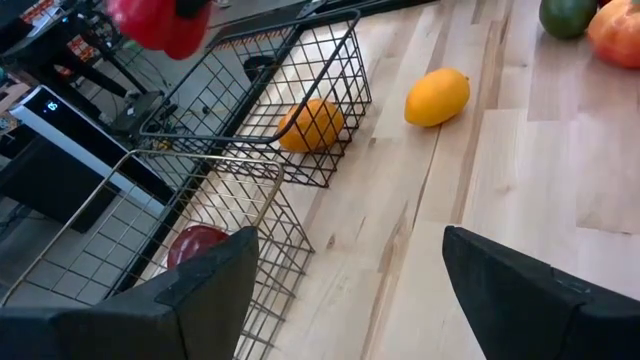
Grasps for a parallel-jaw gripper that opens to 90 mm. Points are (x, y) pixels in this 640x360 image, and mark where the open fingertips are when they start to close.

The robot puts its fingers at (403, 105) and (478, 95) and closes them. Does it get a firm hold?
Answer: Yes

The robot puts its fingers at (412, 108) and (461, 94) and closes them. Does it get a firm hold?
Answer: No

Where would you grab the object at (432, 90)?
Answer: [[401, 117], [475, 85]]

